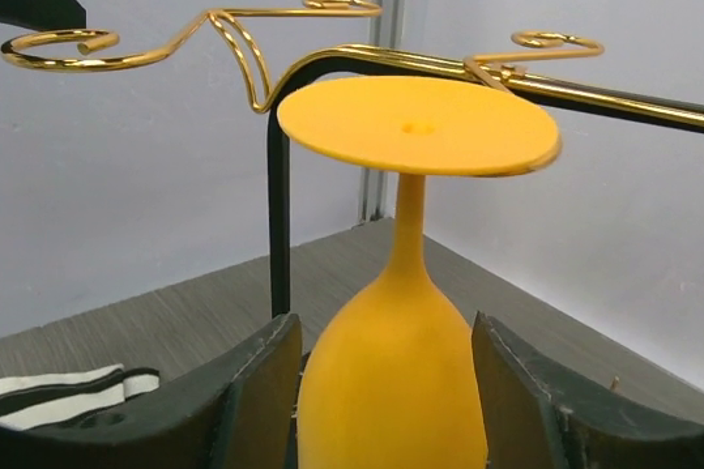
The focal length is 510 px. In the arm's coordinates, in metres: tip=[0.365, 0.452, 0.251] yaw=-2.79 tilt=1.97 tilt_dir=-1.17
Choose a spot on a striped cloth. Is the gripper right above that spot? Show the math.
Striped cloth: pixel (21, 403)
Going straight down, the gripper lands at: (380, 364)
Offset right in the picture ≈ -0.255 m
Offset up in the picture ≈ 0.164 m (measured in the arm's xy plane; from this camera angle, the point appears below the landing spot)
Picture right, in the arm's axes = (cos(yaw), sin(yaw)) = (cos(-2.79), sin(-2.79)) = (-0.939, -0.344)
Picture up, in the arm's axes = (-sin(yaw), cos(yaw)) = (0.344, -0.939)
Move = offset right * picture right + offset up * picture up = -0.255 * (-0.939, -0.344) + 0.164 * (0.344, -0.939) = (0.296, -0.066) m
New position = tip + move = (0.365, 0.452) + (0.296, -0.066) = (0.661, 0.386) m
Distance to move = sqrt(0.296^2 + (-0.066)^2) = 0.303 m
Lined up (within 0.02 m)? 0.303 >= 0.02, so no
